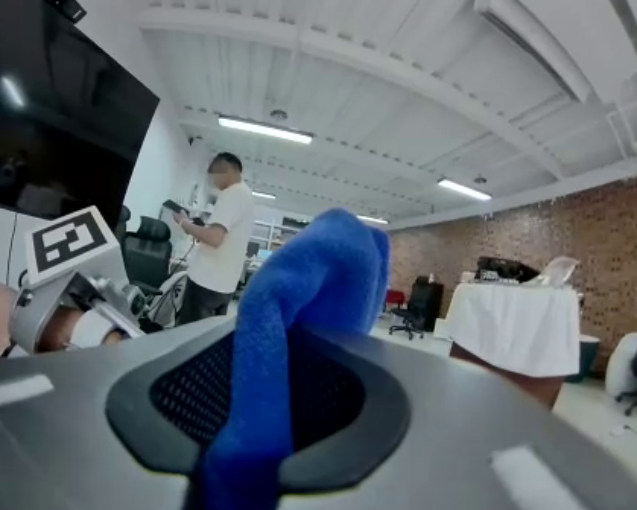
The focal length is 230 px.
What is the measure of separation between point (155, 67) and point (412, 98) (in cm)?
291.1

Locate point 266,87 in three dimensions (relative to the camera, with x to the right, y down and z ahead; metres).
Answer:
(-0.531, -1.930, 2.161)

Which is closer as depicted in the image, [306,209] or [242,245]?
[242,245]

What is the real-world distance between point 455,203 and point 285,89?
4626 mm

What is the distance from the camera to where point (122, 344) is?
0.058m

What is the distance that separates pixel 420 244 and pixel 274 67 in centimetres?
523.2

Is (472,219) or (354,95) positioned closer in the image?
(354,95)

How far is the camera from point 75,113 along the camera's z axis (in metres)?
0.430

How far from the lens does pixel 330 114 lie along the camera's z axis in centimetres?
263.4

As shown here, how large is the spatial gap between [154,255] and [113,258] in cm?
185.3

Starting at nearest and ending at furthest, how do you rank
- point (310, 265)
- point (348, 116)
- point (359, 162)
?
point (310, 265) < point (348, 116) < point (359, 162)

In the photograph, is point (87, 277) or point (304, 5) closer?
point (87, 277)

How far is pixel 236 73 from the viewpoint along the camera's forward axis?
1922mm

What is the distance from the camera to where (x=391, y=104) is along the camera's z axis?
90.68 inches

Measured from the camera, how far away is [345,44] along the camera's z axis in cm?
148.2

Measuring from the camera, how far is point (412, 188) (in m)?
4.653

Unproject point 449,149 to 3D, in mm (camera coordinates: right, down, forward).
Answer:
(2003, -1439, 3071)

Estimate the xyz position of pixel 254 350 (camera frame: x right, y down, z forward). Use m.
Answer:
(-0.022, 0.037, 0.083)

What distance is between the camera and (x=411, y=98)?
2.152 meters

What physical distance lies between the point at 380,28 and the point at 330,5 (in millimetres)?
458

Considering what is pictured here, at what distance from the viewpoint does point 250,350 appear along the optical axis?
83 millimetres

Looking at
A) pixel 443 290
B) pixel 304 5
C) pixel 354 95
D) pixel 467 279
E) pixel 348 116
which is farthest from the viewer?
pixel 443 290

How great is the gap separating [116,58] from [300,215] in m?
4.286
